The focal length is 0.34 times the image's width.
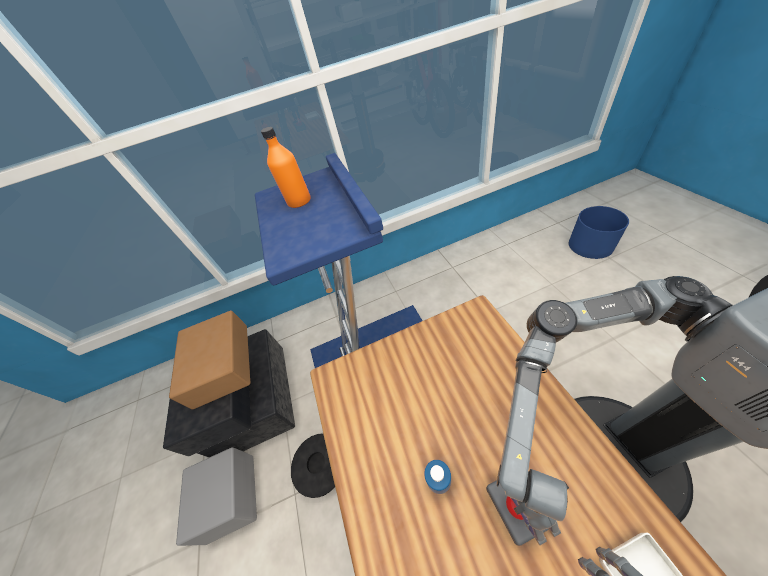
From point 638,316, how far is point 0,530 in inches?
151.59

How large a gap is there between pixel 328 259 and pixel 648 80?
3415mm

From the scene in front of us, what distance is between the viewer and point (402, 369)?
4.275 ft

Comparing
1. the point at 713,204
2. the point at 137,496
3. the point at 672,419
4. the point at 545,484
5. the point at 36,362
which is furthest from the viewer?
the point at 713,204

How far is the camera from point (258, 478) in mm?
1898

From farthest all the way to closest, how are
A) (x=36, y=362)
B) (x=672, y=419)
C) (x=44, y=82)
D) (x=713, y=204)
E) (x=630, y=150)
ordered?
(x=630, y=150)
(x=713, y=204)
(x=36, y=362)
(x=44, y=82)
(x=672, y=419)

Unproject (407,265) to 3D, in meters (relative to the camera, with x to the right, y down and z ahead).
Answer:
(0.237, -0.227, 2.925)

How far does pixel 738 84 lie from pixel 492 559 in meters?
3.81

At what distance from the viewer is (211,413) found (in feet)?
5.47

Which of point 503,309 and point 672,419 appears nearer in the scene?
point 672,419

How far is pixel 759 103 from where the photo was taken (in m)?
2.27

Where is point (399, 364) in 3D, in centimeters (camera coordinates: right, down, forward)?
(7.1, 34.9, 132.1)

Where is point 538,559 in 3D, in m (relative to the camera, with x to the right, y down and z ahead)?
(0.451, 0.793, 0.846)

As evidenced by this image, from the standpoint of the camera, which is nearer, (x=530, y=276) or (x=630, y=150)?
(x=530, y=276)

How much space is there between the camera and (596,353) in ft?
6.66

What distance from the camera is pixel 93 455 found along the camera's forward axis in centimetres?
220.5

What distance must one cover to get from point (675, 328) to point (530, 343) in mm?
2093

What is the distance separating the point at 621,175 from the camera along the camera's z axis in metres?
3.24

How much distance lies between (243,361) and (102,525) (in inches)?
57.88

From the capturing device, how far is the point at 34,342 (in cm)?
210.5

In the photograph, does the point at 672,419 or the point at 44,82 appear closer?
the point at 672,419

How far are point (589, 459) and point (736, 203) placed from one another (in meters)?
3.27

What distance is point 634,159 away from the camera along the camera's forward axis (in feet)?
10.41
